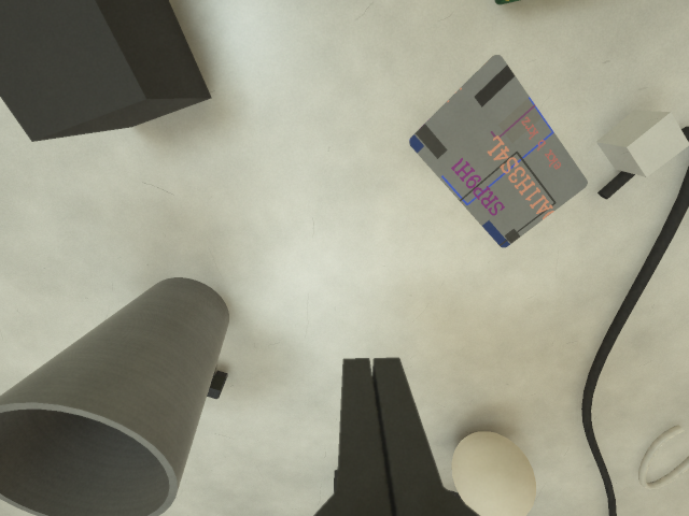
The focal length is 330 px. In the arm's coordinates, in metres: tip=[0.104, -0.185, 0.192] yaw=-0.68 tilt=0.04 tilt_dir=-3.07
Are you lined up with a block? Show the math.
Block: at (94, 65)
Going straight down, the gripper lands at: (357, 237)
Gap right in the image ≈ -0.085 m
Gap up in the image ≈ 0.081 m
Image right, in the arm's axes = (cos(yaw), sin(yaw)) = (cos(-0.68), sin(-0.68)) = (0.778, -0.629)
Image up, in the arm's axes = (-sin(yaw), cos(yaw)) = (0.629, 0.778)
Move = gap right × image right + gap up × image up = -0.085 × (0.778, -0.629) + 0.081 × (0.629, 0.778) = (-0.015, 0.116) m
Goal = tip + move = (0.104, -0.185) + (-0.015, 0.116) = (0.089, -0.069) m
Length of the move = √((-0.015)² + 0.116²) = 0.117 m
Lined up (within 0.02 m)? 0.117 ≥ 0.02, so no
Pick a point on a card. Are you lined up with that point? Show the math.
Card: at (498, 154)
Going straight down, the gripper lands at: (357, 237)
Gap right in the image ≈ 0.071 m
Gap up in the image ≈ 0.047 m
Image right, in the arm's axes = (cos(yaw), sin(yaw)) = (cos(-0.68), sin(-0.68)) = (0.778, -0.629)
Image up, in the arm's axes = (-sin(yaw), cos(yaw)) = (0.629, 0.778)
Move = gap right × image right + gap up × image up = 0.071 × (0.778, -0.629) + 0.047 × (0.629, 0.778) = (0.085, -0.008) m
Goal = tip + move = (0.104, -0.185) + (0.085, -0.008) = (0.189, -0.193) m
Length of the move = √(0.085² + (-0.008)²) = 0.085 m
Lined up (within 0.02 m)? 0.085 ≥ 0.02, so no
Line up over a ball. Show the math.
Ball: at (493, 475)
Going straight down, the gripper lands at: (357, 237)
Gap right in the image ≈ 0.094 m
Gap up in the image ≈ -0.156 m
Image right, in the arm's axes = (cos(yaw), sin(yaw)) = (cos(-0.68), sin(-0.68)) = (0.778, -0.629)
Image up, in the arm's axes = (-sin(yaw), cos(yaw)) = (0.629, 0.778)
Move = gap right × image right + gap up × image up = 0.094 × (0.778, -0.629) + (-0.156) × (0.629, 0.778) = (-0.025, -0.180) m
Goal = tip + move = (0.104, -0.185) + (-0.025, -0.180) = (0.079, -0.365) m
Length of the move = √((-0.025)² + (-0.180)²) = 0.182 m
Lined up already (within 0.02 m)? 0.182 ≥ 0.02, so no
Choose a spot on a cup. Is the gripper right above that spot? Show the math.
Cup: at (124, 390)
Going straight down, the gripper lands at: (357, 237)
Gap right in the image ≈ -0.088 m
Gap up in the image ≈ -0.023 m
Image right, in the arm's axes = (cos(yaw), sin(yaw)) = (cos(-0.68), sin(-0.68)) = (0.778, -0.629)
Image up, in the arm's axes = (-sin(yaw), cos(yaw)) = (0.629, 0.778)
Move = gap right × image right + gap up × image up = -0.088 × (0.778, -0.629) + (-0.023) × (0.629, 0.778) = (-0.083, 0.037) m
Goal = tip + move = (0.104, -0.185) + (-0.083, 0.037) = (0.021, -0.148) m
Length of the move = √((-0.083)² + 0.037²) = 0.091 m
Lined up (within 0.02 m)? 0.091 ≥ 0.02, so no
